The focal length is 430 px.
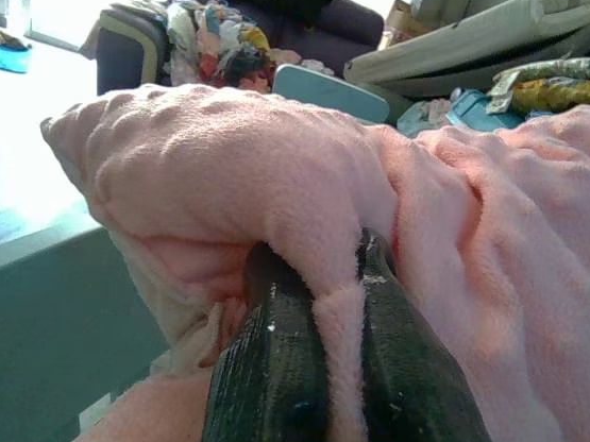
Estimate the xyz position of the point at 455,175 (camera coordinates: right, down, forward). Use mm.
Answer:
(49, -14, 132)

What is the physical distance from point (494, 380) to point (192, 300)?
2.89 inches

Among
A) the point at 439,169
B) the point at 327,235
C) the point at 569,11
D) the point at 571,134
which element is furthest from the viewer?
the point at 569,11

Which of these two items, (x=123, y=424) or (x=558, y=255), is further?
(x=558, y=255)

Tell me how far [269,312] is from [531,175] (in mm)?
122

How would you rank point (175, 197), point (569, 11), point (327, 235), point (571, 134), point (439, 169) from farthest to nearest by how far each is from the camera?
point (569, 11)
point (571, 134)
point (439, 169)
point (175, 197)
point (327, 235)

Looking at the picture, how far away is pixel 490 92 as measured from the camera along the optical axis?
3.227 ft

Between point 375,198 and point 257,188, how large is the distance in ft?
0.103

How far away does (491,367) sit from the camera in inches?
3.43

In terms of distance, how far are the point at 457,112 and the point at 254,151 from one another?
1.061 m

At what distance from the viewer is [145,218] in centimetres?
10.7

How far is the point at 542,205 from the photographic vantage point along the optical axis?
0.139m

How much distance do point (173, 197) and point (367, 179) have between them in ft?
0.141

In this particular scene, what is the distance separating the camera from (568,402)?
0.090 m

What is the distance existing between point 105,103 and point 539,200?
0.147 m

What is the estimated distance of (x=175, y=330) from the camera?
0.125 metres

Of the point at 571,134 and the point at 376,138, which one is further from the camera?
the point at 571,134

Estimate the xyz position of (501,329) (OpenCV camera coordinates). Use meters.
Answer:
(0.045, 0.024, 0.093)

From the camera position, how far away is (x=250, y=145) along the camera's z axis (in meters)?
0.084

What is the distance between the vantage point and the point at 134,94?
147 mm

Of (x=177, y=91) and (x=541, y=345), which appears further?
(x=177, y=91)

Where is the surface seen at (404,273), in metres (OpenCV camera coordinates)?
(0.025, 0.012, 0.097)

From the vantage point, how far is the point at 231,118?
0.312 feet
